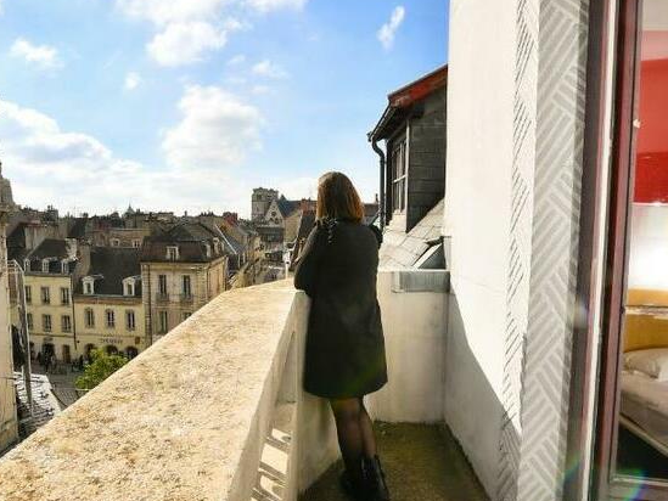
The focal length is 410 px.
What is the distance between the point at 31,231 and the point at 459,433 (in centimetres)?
3807

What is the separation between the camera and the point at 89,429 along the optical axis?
105 cm

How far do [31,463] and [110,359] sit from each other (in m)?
24.6

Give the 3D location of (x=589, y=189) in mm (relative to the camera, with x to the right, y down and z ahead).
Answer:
(1198, -298, 1998)

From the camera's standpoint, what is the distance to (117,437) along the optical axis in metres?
1.02

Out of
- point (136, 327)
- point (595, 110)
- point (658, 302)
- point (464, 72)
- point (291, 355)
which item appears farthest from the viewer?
point (136, 327)

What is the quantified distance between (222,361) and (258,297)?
114cm

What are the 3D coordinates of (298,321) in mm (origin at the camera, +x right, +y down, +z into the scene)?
(-236, 443, 2607)

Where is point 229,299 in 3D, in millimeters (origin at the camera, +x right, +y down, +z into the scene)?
(-705, 320, 2691)

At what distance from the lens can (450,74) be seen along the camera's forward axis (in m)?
3.59

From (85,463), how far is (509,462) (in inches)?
87.8

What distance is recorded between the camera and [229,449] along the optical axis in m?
0.98

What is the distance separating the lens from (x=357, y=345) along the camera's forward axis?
2614 mm

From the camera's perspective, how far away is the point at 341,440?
2.72m

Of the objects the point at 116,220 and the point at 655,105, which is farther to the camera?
the point at 116,220

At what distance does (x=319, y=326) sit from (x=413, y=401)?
66.5 inches

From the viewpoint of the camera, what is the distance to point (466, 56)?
121 inches

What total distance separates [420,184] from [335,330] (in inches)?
156

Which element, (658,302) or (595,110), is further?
(658,302)

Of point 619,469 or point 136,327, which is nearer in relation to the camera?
point 619,469

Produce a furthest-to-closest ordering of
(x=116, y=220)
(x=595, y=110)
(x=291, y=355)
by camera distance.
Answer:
(x=116, y=220) → (x=291, y=355) → (x=595, y=110)

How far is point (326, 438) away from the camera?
3.06 meters

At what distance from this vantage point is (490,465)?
2.69 metres
